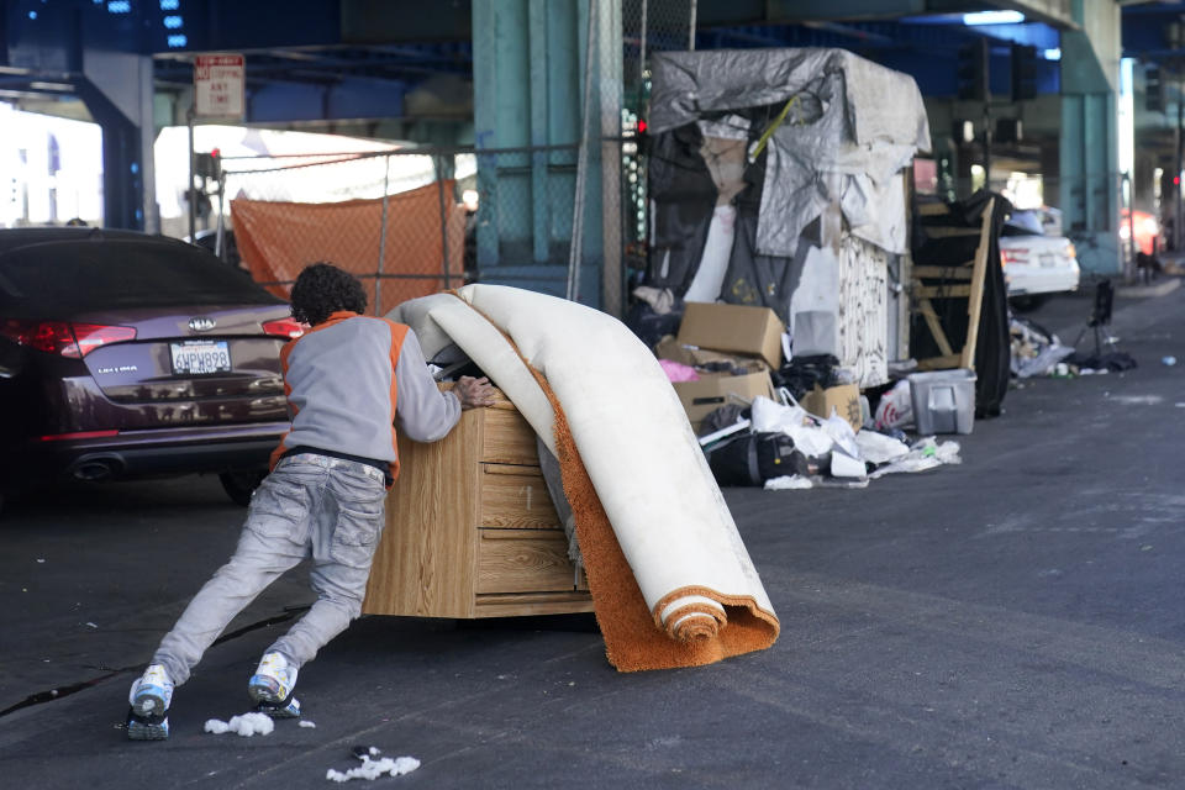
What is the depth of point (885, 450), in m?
11.086
